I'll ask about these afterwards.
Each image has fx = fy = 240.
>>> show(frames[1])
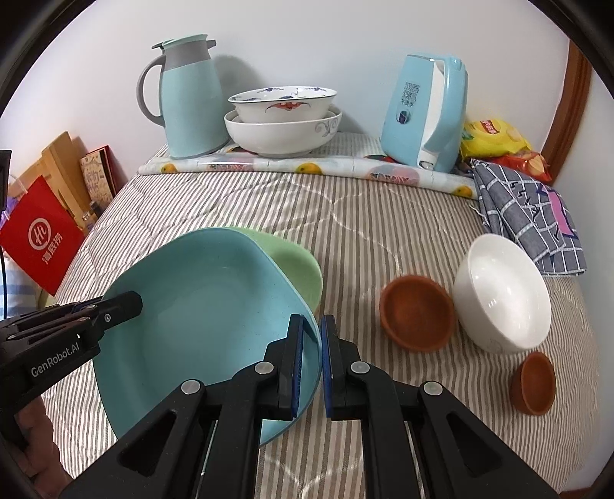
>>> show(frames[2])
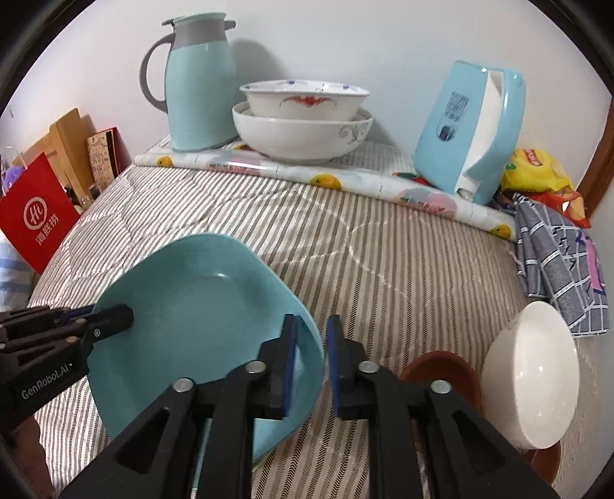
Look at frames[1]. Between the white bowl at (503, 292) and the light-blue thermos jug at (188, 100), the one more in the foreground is the white bowl.
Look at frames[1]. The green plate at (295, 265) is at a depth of 186 millimetres.
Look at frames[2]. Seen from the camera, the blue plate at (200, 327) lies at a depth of 144 millimetres.
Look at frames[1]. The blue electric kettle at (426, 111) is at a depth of 269 millimetres.
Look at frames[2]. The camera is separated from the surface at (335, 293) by 193 millimetres.
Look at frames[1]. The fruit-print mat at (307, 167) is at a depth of 320 millimetres.
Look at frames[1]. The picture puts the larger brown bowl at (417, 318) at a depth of 194 millimetres.
